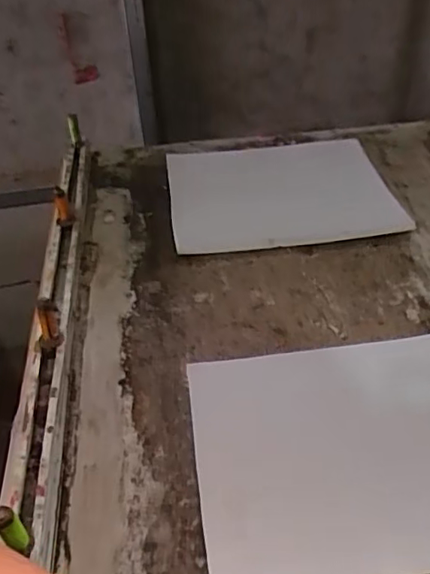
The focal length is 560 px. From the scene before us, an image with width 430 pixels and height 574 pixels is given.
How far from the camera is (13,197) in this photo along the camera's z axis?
3.909ft

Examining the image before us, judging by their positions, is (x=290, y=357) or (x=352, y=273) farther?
(x=352, y=273)

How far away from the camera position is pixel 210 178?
2.381 ft

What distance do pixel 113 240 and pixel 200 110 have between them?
0.575m

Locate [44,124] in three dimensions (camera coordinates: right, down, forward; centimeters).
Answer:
(-33.9, -32.3, 113.5)

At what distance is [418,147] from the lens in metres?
0.787

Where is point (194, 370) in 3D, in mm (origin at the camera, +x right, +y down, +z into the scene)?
(-18, 74, 493)

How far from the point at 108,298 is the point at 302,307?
0.660 feet

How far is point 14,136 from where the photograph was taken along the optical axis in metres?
1.152

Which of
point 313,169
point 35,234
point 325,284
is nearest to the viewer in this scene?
point 325,284

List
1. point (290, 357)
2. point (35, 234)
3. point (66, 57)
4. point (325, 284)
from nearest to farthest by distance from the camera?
1. point (290, 357)
2. point (325, 284)
3. point (66, 57)
4. point (35, 234)

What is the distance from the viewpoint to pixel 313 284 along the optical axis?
58.9 cm

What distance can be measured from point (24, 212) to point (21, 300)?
0.197 metres

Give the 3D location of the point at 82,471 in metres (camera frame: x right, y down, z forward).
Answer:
(-0.104, 0.145, 0.436)

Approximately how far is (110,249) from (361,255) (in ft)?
0.927

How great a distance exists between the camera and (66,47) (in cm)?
105.0

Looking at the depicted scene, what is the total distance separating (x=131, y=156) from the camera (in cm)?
80.5

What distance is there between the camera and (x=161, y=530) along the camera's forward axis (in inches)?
15.61

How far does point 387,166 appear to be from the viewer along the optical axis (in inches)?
29.95

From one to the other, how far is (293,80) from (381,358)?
718 mm

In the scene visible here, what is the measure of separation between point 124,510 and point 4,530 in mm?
101

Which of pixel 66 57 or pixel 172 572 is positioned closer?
pixel 172 572

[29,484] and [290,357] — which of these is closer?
[29,484]
